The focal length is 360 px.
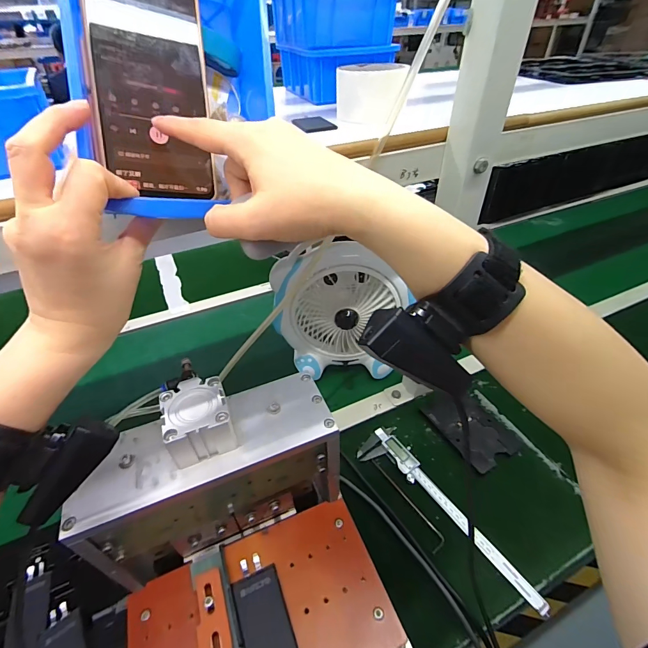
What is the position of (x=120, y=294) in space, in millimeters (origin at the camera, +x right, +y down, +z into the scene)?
(-136, -19, 238)

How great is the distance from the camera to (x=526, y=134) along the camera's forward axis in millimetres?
460

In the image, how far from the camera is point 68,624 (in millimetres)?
408

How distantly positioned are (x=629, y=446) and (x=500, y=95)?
1.094 feet

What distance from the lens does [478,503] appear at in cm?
50.7

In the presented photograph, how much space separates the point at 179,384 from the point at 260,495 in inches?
5.28

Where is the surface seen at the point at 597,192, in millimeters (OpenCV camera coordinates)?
(1381, -664, 1815)

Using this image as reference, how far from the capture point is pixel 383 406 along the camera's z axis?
65.2cm

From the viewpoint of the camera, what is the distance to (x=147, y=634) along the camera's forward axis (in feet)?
1.060

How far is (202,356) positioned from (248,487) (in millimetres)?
520

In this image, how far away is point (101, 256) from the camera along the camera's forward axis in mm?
217

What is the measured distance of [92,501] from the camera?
0.281 m

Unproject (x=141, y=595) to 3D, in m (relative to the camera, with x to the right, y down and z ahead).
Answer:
(-0.176, 0.261, 0.342)

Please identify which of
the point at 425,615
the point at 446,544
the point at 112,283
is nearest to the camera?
the point at 112,283

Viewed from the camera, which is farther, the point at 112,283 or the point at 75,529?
the point at 75,529

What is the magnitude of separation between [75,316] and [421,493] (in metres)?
0.493

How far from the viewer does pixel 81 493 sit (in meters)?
0.286

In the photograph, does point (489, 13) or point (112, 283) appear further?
point (489, 13)

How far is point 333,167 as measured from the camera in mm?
200

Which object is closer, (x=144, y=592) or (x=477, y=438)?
(x=144, y=592)

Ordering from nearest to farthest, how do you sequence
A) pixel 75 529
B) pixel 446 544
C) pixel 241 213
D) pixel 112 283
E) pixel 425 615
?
1. pixel 241 213
2. pixel 112 283
3. pixel 75 529
4. pixel 425 615
5. pixel 446 544

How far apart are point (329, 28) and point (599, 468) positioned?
56.2cm

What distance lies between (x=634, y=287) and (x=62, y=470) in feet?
5.290
